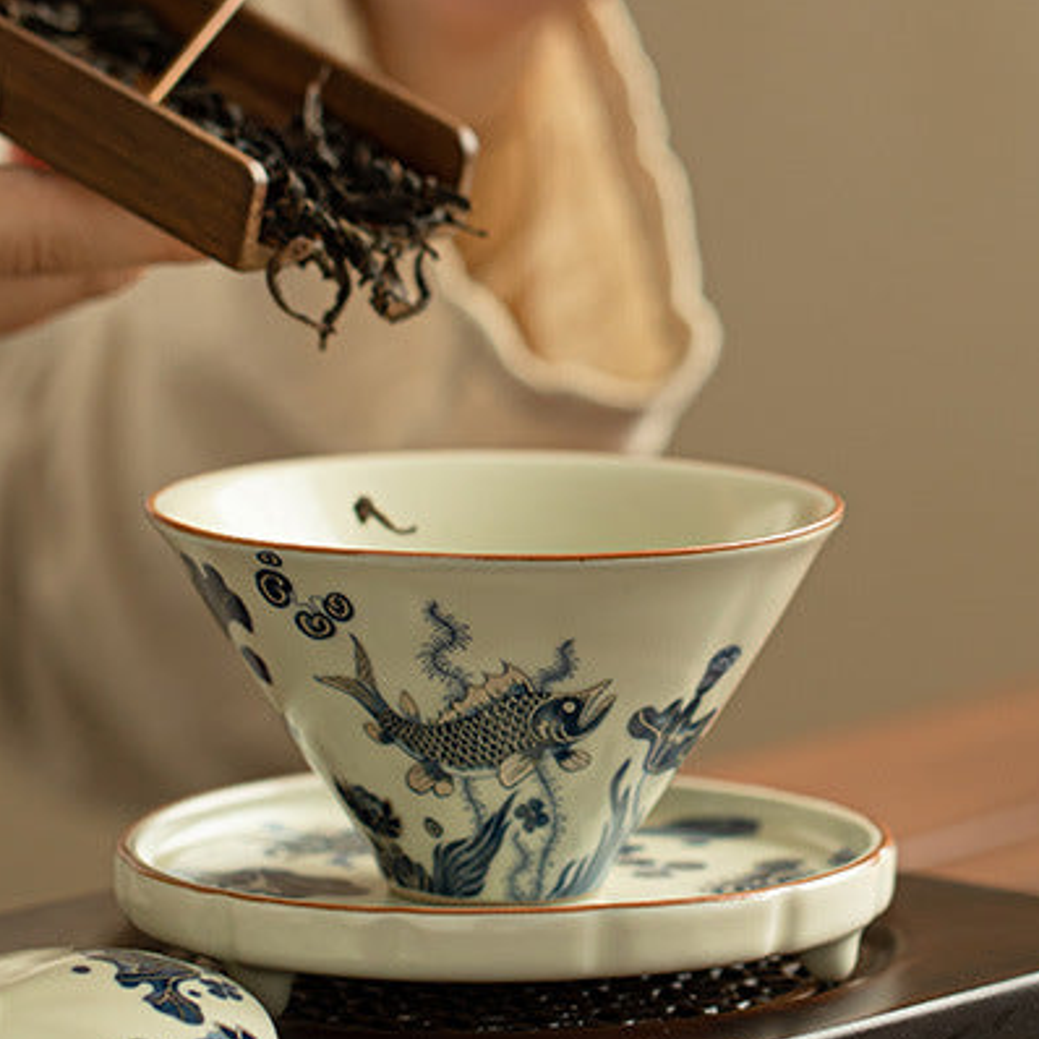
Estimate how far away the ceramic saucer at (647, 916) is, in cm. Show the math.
Edges: (116, 881), (894, 881)
Actual size ≈ 11.9 cm
Size in the image = 894 - 116 = 778 px
Focal length ≈ 6260 px
Distance from the camera = focal length * actual size / size in the image = 6260 * 11.9 / 778 = 95.8 cm
